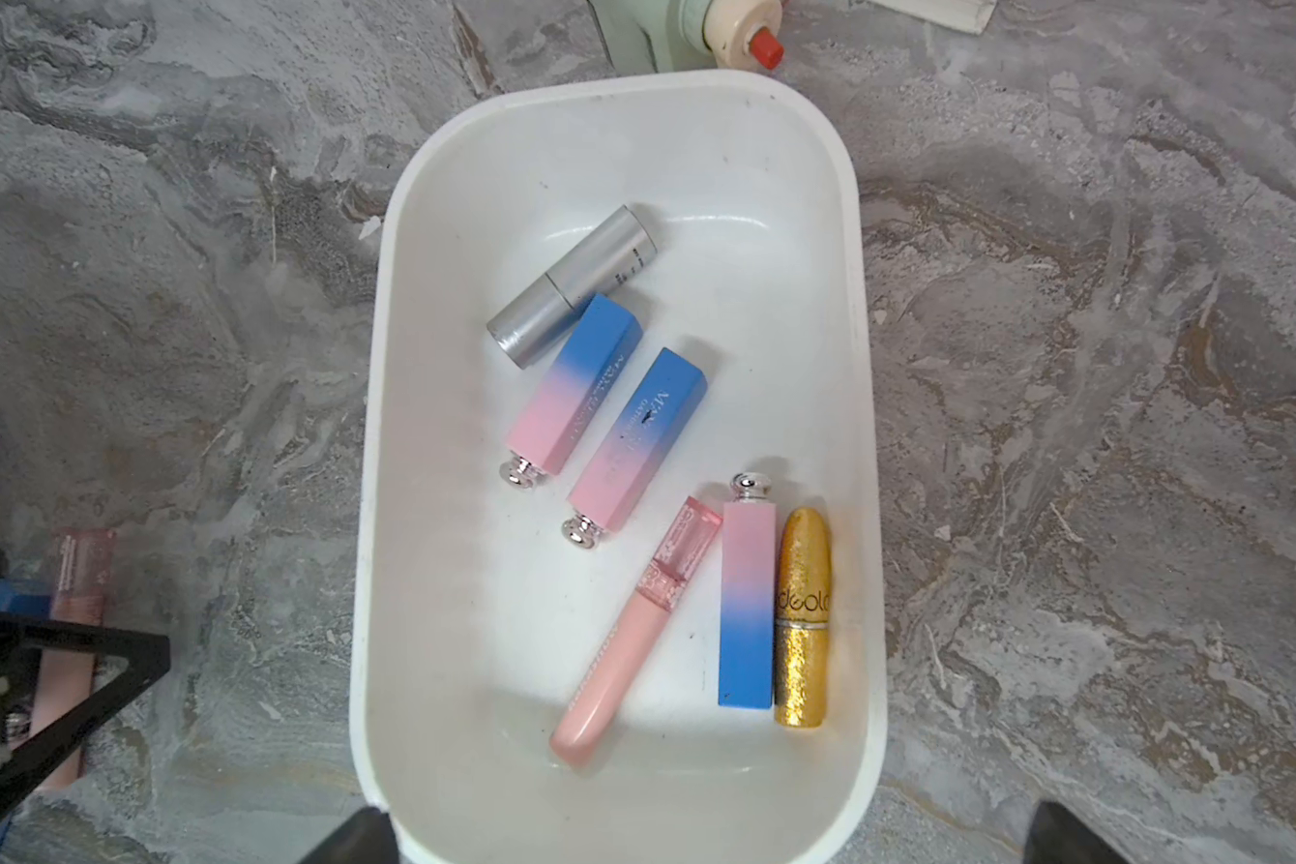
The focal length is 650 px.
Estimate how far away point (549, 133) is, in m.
0.244
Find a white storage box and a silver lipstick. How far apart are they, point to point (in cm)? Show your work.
White storage box: pixel (526, 163), depth: about 25.6 cm
Silver lipstick: pixel (577, 288), depth: about 26.8 cm
Gap in the image plane: about 4.6 cm
Depth gap = 26.8 - 25.6 = 1.2 cm
Straight-line distance = sqrt(gap in the image plane^2 + depth gap^2) = sqrt(4.6^2 + 1.2^2) = 4.8 cm
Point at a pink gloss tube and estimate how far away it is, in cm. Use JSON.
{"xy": [637, 629], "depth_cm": 24.9}
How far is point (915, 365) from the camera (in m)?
0.268
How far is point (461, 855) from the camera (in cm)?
19.8
